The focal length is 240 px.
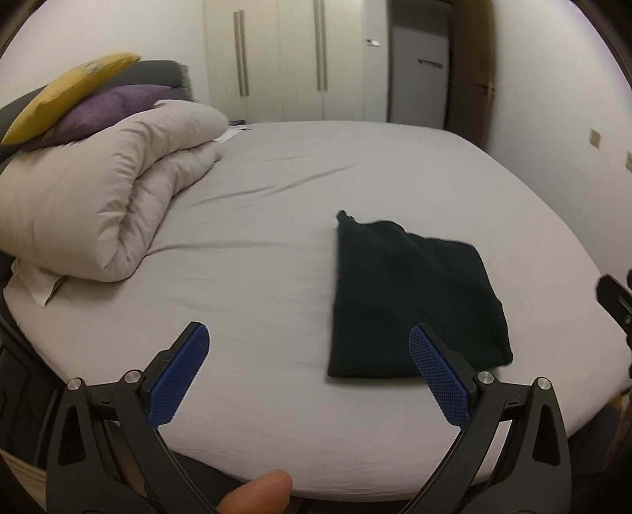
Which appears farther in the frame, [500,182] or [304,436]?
[500,182]

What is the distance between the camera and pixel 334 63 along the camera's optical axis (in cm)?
157.9

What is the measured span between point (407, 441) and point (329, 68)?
2.320 metres

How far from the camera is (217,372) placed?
0.264 meters

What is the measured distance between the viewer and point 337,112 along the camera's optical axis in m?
1.882

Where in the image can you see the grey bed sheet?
[277,222]

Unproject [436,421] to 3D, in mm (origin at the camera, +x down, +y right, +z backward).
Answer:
(183, 141, -201)

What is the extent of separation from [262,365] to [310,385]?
0.065m

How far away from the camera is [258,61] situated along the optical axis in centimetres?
162.0

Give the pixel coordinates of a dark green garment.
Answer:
[411,301]

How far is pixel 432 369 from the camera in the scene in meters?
0.084

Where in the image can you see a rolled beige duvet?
(99,198)

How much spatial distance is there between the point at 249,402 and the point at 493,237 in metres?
0.582

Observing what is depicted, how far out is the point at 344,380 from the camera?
10.18 inches

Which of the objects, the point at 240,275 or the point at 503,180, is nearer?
the point at 240,275

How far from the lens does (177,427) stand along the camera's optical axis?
196mm

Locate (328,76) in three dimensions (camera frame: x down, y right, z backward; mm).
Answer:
(-1576, 145, -1671)

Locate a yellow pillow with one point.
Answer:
[67,91]

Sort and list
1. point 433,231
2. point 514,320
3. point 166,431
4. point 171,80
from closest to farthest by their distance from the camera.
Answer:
1. point 166,431
2. point 514,320
3. point 433,231
4. point 171,80

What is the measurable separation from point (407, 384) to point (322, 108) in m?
2.206

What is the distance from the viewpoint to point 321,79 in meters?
1.689

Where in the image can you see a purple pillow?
[103, 111]
